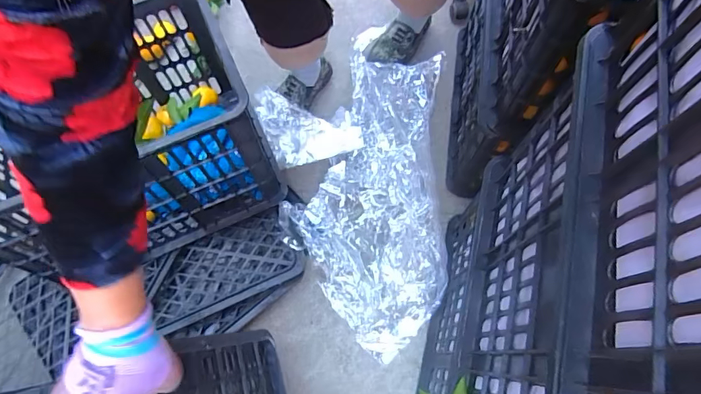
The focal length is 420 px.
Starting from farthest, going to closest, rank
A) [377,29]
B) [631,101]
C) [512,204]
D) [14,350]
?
1. [377,29]
2. [14,350]
3. [512,204]
4. [631,101]

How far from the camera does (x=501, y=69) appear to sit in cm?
69.8

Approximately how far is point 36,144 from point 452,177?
80.1 centimetres

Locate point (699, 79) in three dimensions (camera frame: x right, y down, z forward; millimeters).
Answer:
(212, -72, 259)

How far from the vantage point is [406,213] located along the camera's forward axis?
3.065 feet

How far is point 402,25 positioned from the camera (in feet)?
3.399

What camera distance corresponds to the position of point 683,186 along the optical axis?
0.250 metres

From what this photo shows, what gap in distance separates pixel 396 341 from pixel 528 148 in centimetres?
47.9

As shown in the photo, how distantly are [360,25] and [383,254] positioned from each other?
643mm

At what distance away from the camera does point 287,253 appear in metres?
0.891

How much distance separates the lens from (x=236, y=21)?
1104mm

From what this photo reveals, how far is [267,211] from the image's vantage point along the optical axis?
934 millimetres

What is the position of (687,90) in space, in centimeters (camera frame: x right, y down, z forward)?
(21.2, -6.7, 26.7)

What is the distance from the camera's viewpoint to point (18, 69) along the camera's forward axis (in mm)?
253

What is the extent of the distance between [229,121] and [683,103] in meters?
0.550

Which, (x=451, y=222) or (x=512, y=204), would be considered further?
(x=451, y=222)

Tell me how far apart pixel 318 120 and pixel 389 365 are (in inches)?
21.21

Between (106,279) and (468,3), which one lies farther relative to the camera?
(468,3)

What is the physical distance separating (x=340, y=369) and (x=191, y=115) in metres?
0.603

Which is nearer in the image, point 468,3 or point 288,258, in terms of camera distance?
point 288,258

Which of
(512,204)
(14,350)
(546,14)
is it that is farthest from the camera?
(14,350)

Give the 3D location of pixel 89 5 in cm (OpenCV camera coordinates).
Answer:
(-14.0, -10.3, 22.9)

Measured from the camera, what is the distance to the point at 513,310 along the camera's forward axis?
1.497 feet
